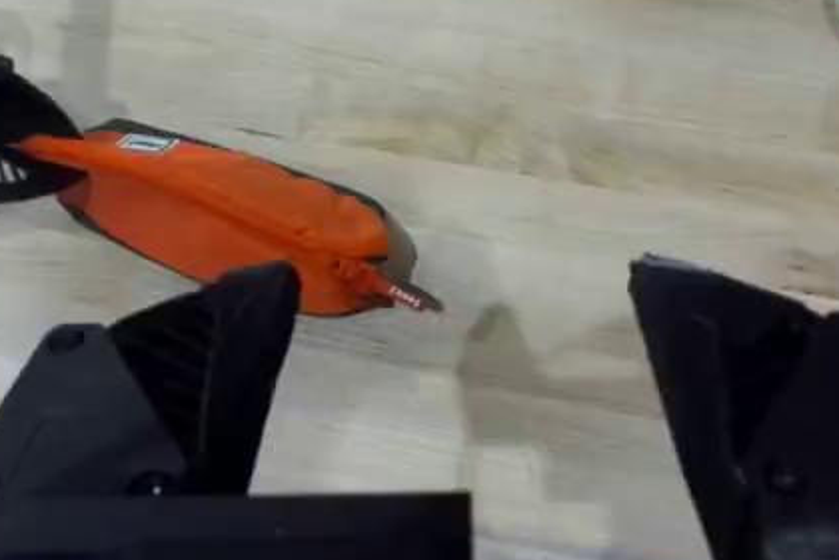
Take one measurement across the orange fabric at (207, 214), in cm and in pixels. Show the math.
Physical size ≈ 8.1 cm
Opposite edges: (189, 277), (227, 151)
Apparent size = √((227 − 189)² + (277 − 151)²) = 132 px
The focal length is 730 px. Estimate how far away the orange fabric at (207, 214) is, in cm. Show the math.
Depth = focal length × physical size / apparent size = 730 × 8.1 / 132 = 44.8 cm
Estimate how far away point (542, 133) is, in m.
0.480
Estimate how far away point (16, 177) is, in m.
0.417
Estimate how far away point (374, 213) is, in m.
0.440
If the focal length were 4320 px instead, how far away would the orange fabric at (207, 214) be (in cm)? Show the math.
Depth = focal length × physical size / apparent size = 4320 × 8.1 / 132 = 265.1 cm
